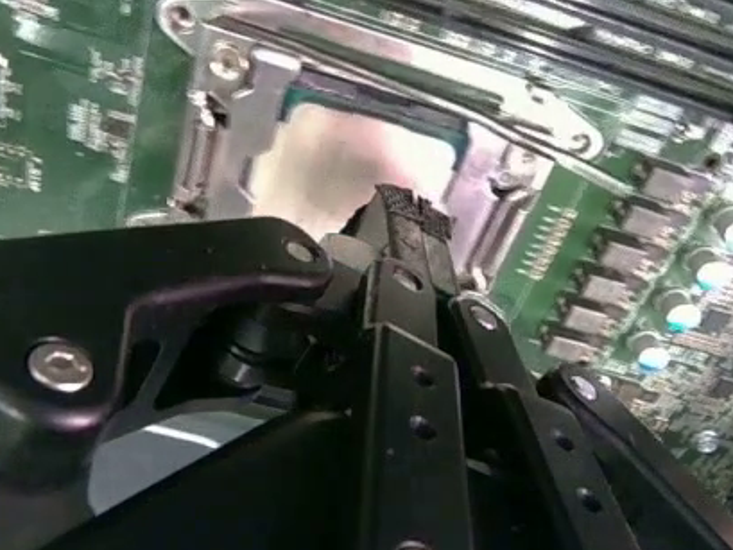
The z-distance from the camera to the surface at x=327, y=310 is 11.0 cm.
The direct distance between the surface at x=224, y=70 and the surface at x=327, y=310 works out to 7.0 cm.
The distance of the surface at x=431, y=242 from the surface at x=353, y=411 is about 7.0 cm.
